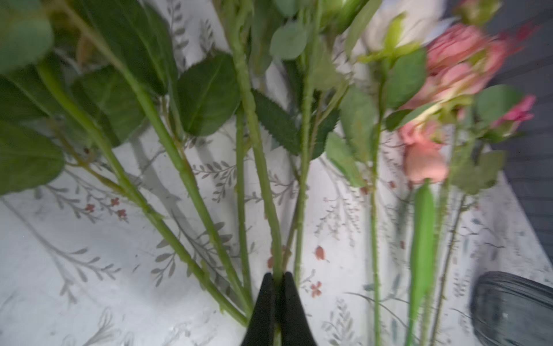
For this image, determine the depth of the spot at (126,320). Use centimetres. The spot at (126,320) sits about 10.2 centimetres away.
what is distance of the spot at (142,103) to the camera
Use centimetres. Somewhere near 9.1 centimetres.
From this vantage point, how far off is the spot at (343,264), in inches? The spot at (343,264) sits about 6.7 inches away.
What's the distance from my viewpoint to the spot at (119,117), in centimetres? About 9.7 centimetres from the camera.
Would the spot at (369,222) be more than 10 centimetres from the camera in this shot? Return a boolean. true
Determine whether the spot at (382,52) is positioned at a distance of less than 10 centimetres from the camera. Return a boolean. false
